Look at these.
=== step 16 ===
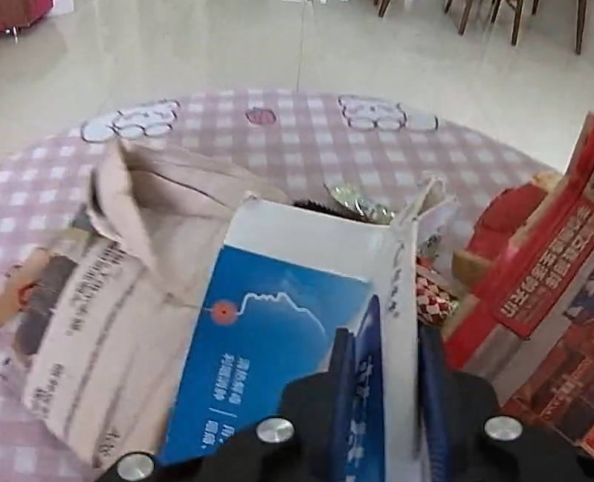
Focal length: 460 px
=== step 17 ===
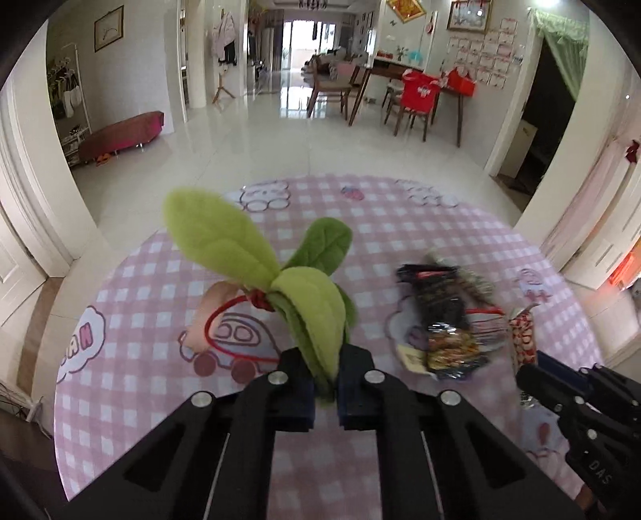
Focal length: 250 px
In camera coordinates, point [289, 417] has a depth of 2.6 inches.
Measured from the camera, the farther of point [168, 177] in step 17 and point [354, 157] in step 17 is point [354, 157] in step 17.
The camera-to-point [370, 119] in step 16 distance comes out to 12.6 inches.
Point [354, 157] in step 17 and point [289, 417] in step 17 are 80.1 inches apart.
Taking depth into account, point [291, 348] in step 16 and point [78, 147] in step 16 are 8.9 inches apart.
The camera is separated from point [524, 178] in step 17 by 82.0 inches.
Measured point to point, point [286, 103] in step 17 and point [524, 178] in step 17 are 126.7 inches apart.
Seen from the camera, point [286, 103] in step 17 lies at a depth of 109.3 inches.
